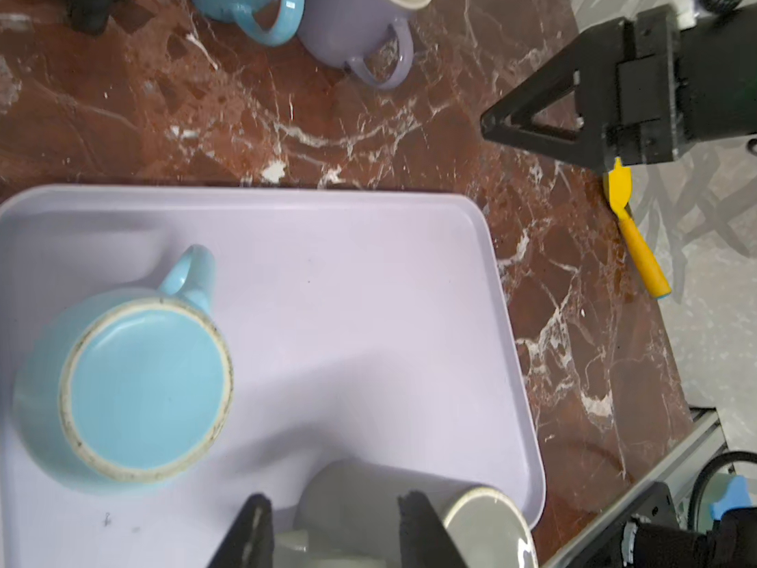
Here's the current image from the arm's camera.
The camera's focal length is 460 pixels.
Prompt: Which statement about distance from the camera is true: the mug at [123, 387] is nearer or the handle at [392, 82] is nearer?
Response: the mug is nearer

Prompt: Pushing the mug at [123, 387] in a straight line until it touches the handle at [392, 82]: which way does the mug at [123, 387] travel in the camera's view, right or left?
Response: right

Prompt: Rebuilding this photo as paper cutout layers, should the mug at [123, 387] be placed in front of the handle at [392, 82]?
Response: yes

Prompt: To pan the camera from the mug at [123, 387] toward the handle at [392, 82], which way should it turn, left or right?
Response: right

